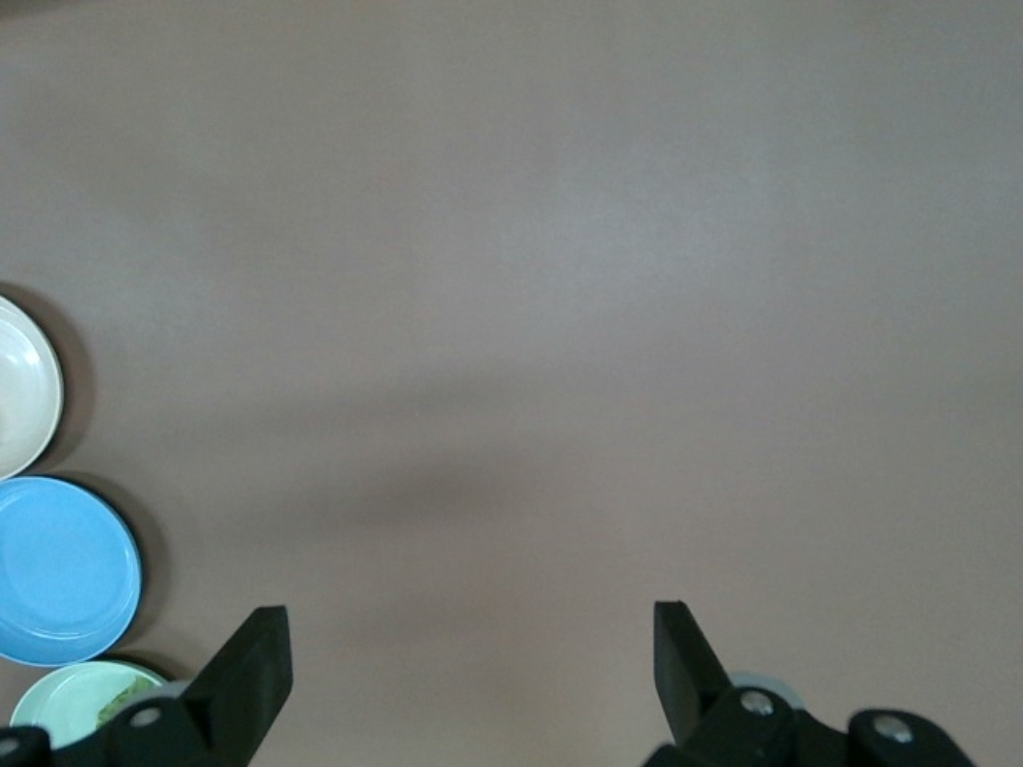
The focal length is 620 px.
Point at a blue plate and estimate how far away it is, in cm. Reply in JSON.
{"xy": [69, 555], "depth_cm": 63.1}
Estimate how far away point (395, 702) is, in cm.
65.3
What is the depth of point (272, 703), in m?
0.138
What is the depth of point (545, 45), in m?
0.562
